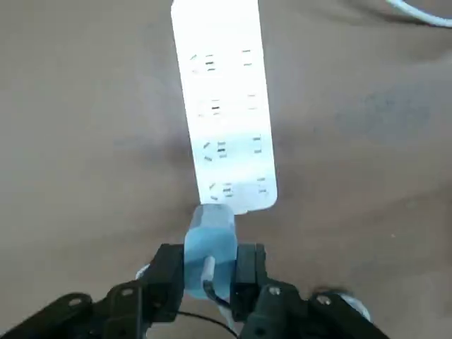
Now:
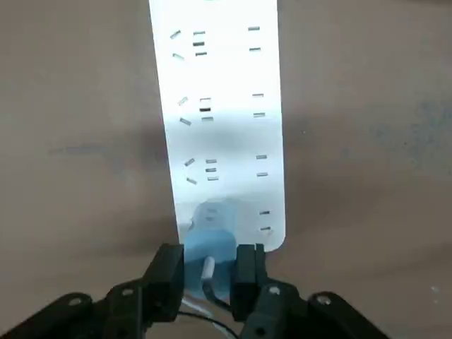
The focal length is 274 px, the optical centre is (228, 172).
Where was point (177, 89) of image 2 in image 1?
[195, 94]
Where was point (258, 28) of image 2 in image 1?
[249, 50]
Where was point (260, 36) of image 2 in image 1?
[250, 55]
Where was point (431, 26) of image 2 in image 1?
[369, 42]
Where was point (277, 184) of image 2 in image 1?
[269, 158]
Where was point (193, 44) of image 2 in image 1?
[206, 63]
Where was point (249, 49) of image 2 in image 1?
[243, 65]
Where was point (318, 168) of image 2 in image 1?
[298, 146]
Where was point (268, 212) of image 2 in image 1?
[264, 178]
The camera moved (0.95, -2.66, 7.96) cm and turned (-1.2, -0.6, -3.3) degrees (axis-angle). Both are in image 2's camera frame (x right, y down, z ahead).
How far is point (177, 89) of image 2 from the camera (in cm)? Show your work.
In image 1: (195, 94)
Lens distortion: small
Corrected for the turn = (195, 94) rotated by (1.2, 0.6, 3.3) degrees = (202, 86)
Shift in x = 202 - 177 = 25 px
Pixels from centre = 202 - 228 = -26 px
Depth = (focal length × move right - pixels from centre × move ahead) / shift = (274 × 0.95 - (-26) × 7.96) / 25 = (260.3 - (-206.96)) / 25 = 467.26 / 25 = 18.7 cm
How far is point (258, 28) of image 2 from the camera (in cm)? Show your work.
In image 1: (249, 50)
Lens distortion: small
Corrected for the turn = (249, 50) rotated by (1.2, 0.6, 3.3) degrees = (259, 44)
Shift in y = 44 - 28 = 16 px
Pixels from centre = 44 - 172 = -128 px
Depth = (focal length × move down - pixels from centre × move ahead) / shift = (274 × (-2.66) - (-128) × 7.96) / 16 = (-728.84 - (-1018.88)) / 16 = 290.04 / 16 = 18.1 cm
